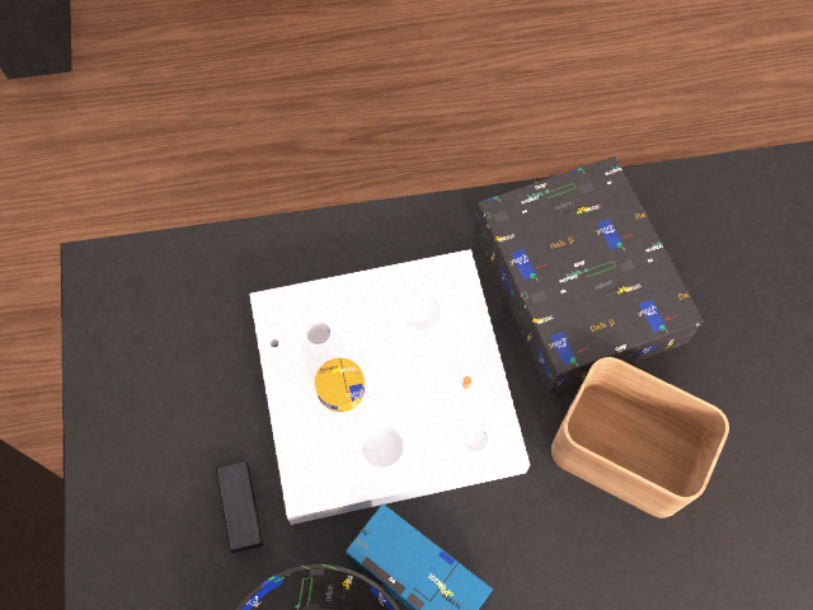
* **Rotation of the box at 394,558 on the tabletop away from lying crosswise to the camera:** 37°
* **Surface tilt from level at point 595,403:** 0°
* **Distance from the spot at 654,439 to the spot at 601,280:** 13 cm
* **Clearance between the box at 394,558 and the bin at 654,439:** 11 cm
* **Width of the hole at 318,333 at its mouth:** 2 cm
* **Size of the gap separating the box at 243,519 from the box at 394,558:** 6 cm
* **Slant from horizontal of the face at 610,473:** 90°
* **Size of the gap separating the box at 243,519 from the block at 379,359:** 2 cm
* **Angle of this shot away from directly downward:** 23°
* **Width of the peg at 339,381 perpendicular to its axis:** 4 cm
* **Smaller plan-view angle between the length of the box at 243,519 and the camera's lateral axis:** 76°
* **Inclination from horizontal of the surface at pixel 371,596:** 71°
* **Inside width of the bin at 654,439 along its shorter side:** 7 cm
